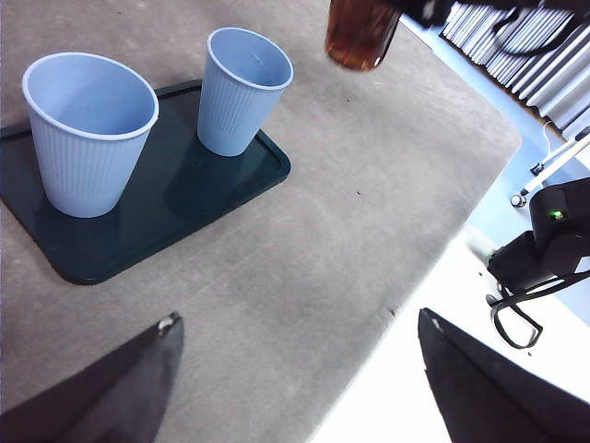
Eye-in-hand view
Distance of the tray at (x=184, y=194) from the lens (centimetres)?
about 40.7cm
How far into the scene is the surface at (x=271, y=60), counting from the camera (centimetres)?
about 42.9cm
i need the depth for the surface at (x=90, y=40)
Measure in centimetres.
about 47.5cm
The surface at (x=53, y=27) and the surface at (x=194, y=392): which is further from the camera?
the surface at (x=53, y=27)
